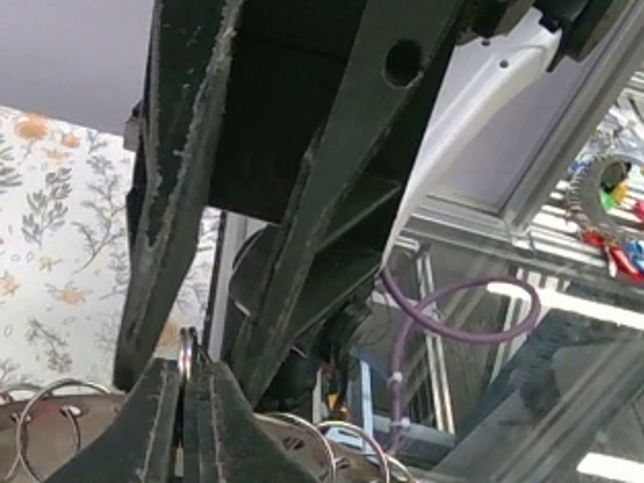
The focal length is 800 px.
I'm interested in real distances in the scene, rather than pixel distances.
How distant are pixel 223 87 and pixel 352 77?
3.0 centimetres

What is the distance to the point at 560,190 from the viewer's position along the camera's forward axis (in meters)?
0.941

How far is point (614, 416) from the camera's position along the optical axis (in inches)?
27.50

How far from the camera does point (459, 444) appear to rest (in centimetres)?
61.5

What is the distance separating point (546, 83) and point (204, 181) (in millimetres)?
651

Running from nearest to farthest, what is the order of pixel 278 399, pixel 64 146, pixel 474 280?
pixel 278 399, pixel 64 146, pixel 474 280

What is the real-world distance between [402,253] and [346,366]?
0.184m

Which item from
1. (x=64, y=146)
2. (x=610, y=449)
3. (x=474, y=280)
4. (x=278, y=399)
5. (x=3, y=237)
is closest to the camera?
(x=278, y=399)

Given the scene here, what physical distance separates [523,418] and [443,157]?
25.9 centimetres

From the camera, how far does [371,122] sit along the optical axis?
170mm

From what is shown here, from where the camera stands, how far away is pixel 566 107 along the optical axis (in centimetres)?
79.7

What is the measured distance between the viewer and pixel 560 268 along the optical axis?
84.0cm

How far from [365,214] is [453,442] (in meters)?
0.455

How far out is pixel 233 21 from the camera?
17.3cm

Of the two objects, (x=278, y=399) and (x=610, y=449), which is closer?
(x=278, y=399)

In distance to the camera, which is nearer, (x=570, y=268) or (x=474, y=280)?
(x=474, y=280)

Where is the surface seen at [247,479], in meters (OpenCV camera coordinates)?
(-0.008, 0.026, 0.087)

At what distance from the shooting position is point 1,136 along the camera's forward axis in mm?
700

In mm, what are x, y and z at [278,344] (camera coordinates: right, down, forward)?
(-9, 22, 170)

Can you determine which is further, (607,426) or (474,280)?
(474,280)

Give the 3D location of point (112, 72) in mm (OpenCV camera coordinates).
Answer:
(-206, -165, 770)

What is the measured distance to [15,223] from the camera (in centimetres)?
62.5

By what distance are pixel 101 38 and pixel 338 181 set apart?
645mm
